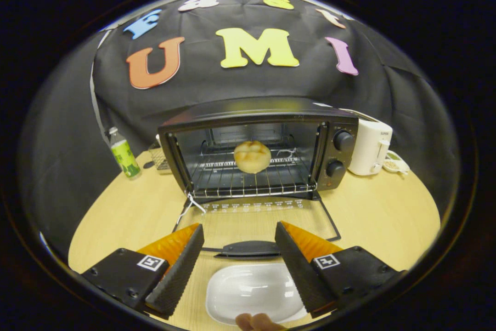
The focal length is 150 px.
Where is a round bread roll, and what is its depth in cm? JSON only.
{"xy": [252, 156], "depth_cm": 24.6}
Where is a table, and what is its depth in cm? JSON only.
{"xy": [134, 216], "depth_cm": 27.3}
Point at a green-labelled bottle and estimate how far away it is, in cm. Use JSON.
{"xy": [124, 154], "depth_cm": 35.6}
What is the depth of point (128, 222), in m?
0.25
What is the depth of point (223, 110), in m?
0.23
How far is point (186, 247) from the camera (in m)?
0.10
